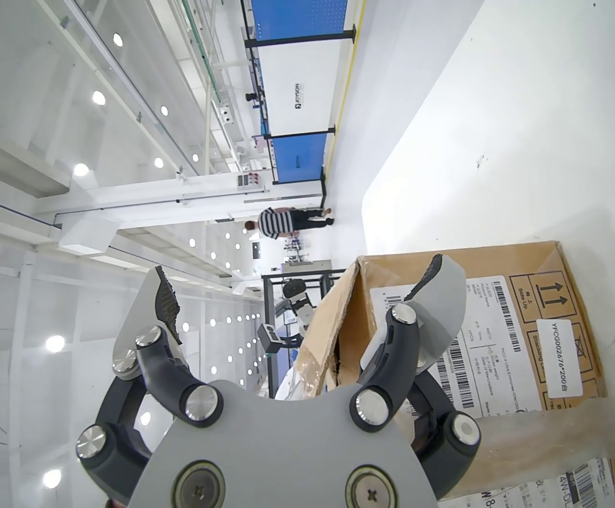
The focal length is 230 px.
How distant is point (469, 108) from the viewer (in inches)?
9.10

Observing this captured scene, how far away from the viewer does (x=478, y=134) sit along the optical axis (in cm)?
22.5

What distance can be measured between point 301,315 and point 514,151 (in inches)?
17.97

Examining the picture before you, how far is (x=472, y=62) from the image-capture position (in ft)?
0.707

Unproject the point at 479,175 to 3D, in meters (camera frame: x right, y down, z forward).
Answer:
(0.201, -0.077, 0.232)

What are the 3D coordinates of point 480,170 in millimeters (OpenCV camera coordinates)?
(200, -82, 229)

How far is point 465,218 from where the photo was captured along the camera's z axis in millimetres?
260

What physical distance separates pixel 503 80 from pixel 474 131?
2.06 inches

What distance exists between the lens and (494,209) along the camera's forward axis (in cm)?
21.8

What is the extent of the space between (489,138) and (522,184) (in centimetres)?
6.0

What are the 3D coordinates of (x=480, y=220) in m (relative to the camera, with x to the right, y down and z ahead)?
(0.205, -0.030, 0.237)

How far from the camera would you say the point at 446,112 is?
0.881 feet

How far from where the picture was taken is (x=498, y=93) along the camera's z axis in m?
0.193

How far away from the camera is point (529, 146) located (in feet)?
0.566

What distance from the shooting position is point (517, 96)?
0.574ft
